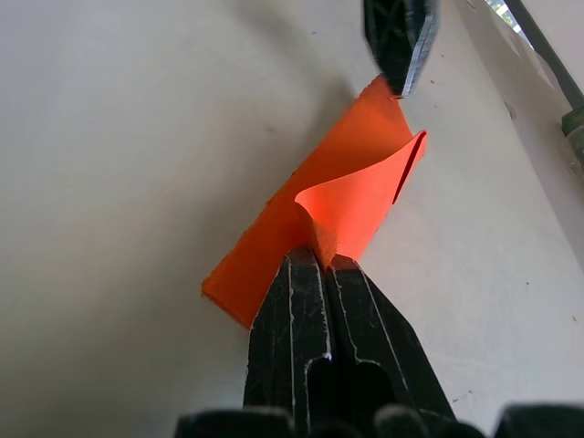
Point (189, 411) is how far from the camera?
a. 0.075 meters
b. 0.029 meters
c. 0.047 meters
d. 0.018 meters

a

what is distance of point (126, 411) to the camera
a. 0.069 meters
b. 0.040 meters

a

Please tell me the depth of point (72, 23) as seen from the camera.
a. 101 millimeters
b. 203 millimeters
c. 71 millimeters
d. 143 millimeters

a

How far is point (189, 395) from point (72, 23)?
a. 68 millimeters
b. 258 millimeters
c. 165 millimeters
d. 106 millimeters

d

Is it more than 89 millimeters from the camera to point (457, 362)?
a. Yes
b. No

a

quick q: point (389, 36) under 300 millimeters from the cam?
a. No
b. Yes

b

